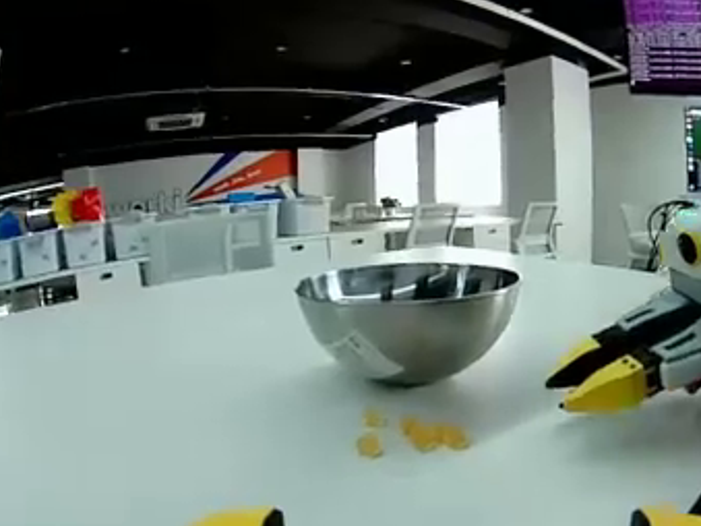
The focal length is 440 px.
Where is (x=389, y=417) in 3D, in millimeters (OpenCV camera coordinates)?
(27, 116, 317)

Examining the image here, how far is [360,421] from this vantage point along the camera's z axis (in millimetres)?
315

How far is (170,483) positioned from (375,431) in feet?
0.499

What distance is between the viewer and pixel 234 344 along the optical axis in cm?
54.4

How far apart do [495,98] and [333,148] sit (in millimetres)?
2661

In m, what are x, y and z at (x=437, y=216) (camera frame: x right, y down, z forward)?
(0.617, -0.338, 3.097)

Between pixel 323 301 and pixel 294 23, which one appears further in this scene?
pixel 294 23

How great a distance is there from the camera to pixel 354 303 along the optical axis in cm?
30.9

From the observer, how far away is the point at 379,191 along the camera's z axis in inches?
253.37

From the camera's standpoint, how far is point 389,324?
30.5cm

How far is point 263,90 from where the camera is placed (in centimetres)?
535.5

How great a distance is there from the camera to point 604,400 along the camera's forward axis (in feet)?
0.743

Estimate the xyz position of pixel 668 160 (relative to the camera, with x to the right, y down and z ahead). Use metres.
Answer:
(3.394, -1.247, 3.786)

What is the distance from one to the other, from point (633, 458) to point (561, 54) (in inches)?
197.72

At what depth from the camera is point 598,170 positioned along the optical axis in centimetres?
459.7

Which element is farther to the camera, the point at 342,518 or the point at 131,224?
the point at 131,224

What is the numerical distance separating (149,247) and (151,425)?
4.222 feet

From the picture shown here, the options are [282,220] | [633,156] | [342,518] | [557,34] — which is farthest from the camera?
[633,156]

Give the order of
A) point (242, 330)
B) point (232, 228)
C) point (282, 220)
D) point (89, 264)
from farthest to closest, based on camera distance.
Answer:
point (282, 220) → point (89, 264) → point (232, 228) → point (242, 330)

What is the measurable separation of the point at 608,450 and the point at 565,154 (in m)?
4.700

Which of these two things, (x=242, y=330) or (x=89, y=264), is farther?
(x=89, y=264)

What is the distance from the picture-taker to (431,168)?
5.923 meters

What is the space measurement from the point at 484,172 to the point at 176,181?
16.687 ft
